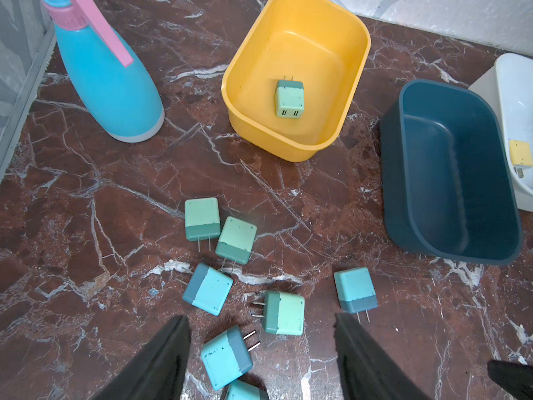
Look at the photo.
### Distance-wise, which is closer to the fingertips: the smooth light-blue bottle or the yellow bin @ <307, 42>?
The smooth light-blue bottle

### Self-check: in my camera frame, up or down to aim at the teal plug @ <290, 89>?
Up

### You're trying to reach the teal plug @ <290, 89>. Move left or right?
Right

### Is the gripper going to be short of the teal plug @ <290, 89> even after moving 57cm in the direction it points? Reply YES or NO.
NO

